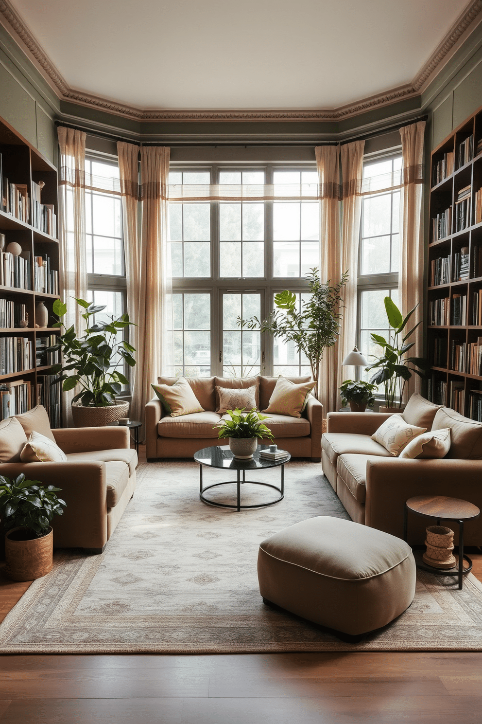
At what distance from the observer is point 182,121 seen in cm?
649

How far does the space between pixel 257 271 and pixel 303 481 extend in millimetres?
2958

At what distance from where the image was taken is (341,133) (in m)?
6.45

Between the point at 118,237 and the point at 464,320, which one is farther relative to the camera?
the point at 118,237

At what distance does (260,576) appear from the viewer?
8.84 feet

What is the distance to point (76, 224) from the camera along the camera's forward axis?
5.94m

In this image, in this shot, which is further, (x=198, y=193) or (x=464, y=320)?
(x=198, y=193)

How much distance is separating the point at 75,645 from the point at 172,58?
16.7 feet

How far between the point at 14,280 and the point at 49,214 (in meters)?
1.25

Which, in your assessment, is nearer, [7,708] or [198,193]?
[7,708]

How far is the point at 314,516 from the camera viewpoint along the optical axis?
403 cm

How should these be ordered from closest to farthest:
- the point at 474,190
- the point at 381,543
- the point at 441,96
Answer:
the point at 381,543, the point at 474,190, the point at 441,96

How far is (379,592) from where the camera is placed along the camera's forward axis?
7.86ft

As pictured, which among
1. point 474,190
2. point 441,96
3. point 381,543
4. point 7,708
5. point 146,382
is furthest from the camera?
point 146,382

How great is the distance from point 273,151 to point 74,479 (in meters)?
4.99

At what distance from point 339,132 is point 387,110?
0.64m

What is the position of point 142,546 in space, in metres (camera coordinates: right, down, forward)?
(-0.66, 1.23, 3.48)

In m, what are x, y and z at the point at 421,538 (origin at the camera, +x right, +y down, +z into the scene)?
(1.16, 1.14, 3.35)

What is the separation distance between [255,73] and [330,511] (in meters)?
4.43

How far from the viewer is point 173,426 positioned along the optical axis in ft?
18.2

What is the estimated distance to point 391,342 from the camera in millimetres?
6066

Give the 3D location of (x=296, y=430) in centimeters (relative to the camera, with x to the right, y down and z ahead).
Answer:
(59, 73, 555)

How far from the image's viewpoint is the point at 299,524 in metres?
2.86
